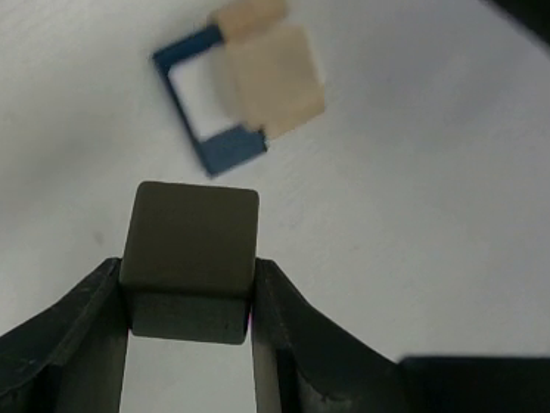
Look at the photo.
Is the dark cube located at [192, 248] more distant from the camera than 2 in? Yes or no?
Yes
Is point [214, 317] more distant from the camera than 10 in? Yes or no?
No
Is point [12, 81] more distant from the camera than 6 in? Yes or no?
Yes
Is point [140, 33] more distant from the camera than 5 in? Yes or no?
Yes
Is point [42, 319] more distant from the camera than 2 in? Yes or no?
Yes
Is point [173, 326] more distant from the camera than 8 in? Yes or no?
No
